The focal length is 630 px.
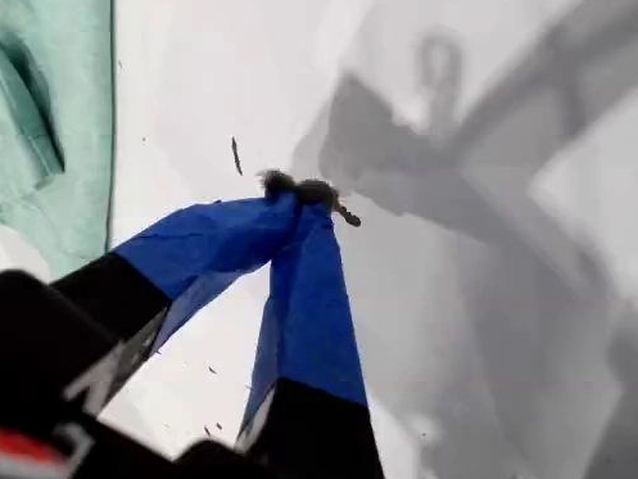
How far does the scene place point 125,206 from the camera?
0.263m

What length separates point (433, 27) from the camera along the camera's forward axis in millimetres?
157

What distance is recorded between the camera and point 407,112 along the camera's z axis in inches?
6.60

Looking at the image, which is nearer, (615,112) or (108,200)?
(615,112)

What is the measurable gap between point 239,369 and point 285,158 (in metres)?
0.090

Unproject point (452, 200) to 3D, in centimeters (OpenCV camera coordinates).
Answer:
(3.4, -1.0, 16.6)

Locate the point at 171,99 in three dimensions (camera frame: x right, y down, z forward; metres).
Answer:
(-0.053, -0.050, 0.226)

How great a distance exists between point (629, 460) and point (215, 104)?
15.8 cm

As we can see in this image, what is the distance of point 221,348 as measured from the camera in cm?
24.6

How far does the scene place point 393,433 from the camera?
201 mm

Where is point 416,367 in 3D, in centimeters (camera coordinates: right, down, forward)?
(2.9, 3.8, 18.8)

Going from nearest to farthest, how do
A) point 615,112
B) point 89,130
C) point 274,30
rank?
point 615,112, point 274,30, point 89,130

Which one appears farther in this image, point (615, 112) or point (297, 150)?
point (297, 150)

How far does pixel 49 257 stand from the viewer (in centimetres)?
31.8

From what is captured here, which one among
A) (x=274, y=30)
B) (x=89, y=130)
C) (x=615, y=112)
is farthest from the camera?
(x=89, y=130)

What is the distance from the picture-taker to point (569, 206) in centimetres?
14.8

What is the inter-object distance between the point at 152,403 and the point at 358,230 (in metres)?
0.159

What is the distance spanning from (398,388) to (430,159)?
0.236ft

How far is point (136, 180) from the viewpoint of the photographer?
253 millimetres

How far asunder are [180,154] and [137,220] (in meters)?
0.044

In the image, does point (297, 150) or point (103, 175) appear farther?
point (103, 175)

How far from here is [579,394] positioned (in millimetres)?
159

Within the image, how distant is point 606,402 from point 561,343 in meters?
0.017
